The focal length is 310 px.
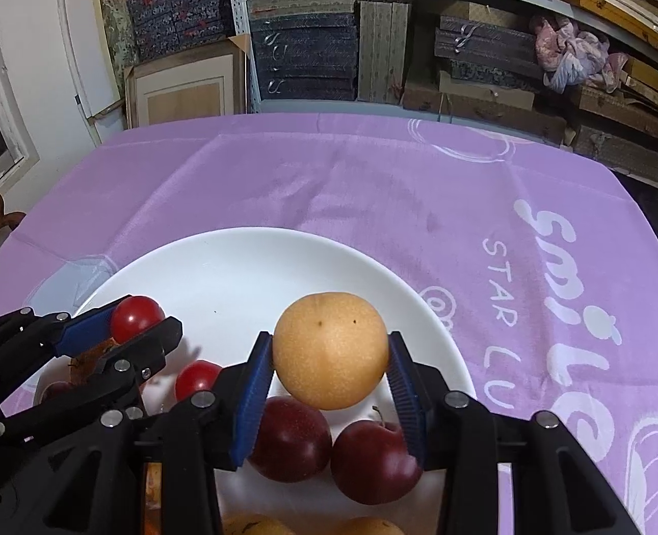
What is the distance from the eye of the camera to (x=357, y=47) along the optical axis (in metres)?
0.889

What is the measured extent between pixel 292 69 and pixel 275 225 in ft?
3.319

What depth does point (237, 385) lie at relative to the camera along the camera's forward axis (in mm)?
87

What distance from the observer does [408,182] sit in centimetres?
29.6

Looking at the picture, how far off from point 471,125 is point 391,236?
93.6 cm

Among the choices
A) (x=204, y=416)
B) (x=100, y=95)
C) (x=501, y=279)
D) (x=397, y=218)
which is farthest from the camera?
(x=100, y=95)

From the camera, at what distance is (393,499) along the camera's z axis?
0.102m

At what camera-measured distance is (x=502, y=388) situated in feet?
0.520

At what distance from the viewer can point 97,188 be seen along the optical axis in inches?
14.06

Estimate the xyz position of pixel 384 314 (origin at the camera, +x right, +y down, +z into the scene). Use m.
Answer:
(0.030, 0.026, 0.169)

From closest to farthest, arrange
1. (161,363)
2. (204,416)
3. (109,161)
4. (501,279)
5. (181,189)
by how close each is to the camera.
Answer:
(204,416), (161,363), (501,279), (181,189), (109,161)

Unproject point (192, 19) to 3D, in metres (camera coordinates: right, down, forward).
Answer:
(-0.565, -1.023, 0.899)

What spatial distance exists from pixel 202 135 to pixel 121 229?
0.689 feet

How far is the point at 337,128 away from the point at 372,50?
2.521 ft

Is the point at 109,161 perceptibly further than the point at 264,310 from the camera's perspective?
Yes

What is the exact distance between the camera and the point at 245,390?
85 millimetres

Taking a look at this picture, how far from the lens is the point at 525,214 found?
258mm

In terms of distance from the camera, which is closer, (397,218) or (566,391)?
(566,391)

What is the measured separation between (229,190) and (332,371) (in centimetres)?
25.6

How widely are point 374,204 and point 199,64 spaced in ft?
3.618

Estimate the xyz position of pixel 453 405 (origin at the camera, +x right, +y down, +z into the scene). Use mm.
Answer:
(33, 37, 73)

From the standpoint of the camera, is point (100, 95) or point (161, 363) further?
point (100, 95)

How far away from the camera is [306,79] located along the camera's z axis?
101.8 centimetres
